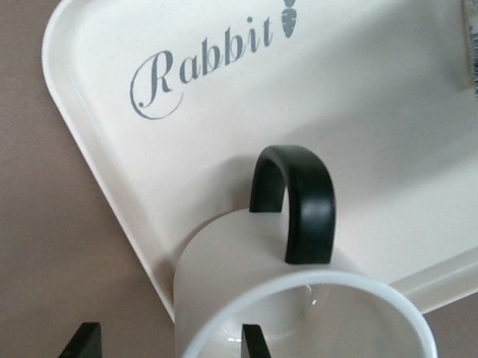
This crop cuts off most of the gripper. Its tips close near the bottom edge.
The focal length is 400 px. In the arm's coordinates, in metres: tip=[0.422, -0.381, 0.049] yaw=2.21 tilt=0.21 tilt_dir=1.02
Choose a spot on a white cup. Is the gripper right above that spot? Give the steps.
White cup: at (303, 357)
Going straight down, the gripper lands at: (169, 356)
Gap right in the picture ≈ 0.072 m
Gap up in the picture ≈ -0.034 m
Picture right, in the arm's axes = (cos(yaw), sin(yaw)) = (cos(2.21), sin(2.21)) = (-0.597, 0.803)
Picture up, in the arm's axes = (-sin(yaw), cos(yaw)) = (-0.803, -0.597)
Move = gap right · picture right + gap up · picture up = 0.072 · (-0.597, 0.803) + (-0.034) · (-0.803, -0.597) = (-0.016, 0.078) m
New position = tip + move = (0.422, -0.381) + (-0.016, 0.078) = (0.406, -0.303) m
Length of the move = √((-0.016)² + 0.078²) = 0.080 m
Lined up (within 0.02 m)? 0.080 ≥ 0.02, so no
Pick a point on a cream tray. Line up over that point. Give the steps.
Cream tray: at (201, 154)
Going straight down, the gripper lands at: (169, 356)
Gap right in the picture ≈ 0.019 m
Gap up in the picture ≈ 0.076 m
Picture right, in the arm's axes = (cos(yaw), sin(yaw)) = (cos(2.21), sin(2.21)) = (-0.597, 0.803)
Picture up, in the arm's axes = (-sin(yaw), cos(yaw)) = (-0.803, -0.597)
Move = gap right · picture right + gap up · picture up = 0.019 · (-0.597, 0.803) + 0.076 · (-0.803, -0.597) = (-0.072, -0.030) m
New position = tip + move = (0.422, -0.381) + (-0.072, -0.030) = (0.350, -0.411) m
Length of the move = √((-0.072)² + (-0.030)²) = 0.078 m
Lined up before moving (within 0.02 m)? 0.078 ≥ 0.02, so no
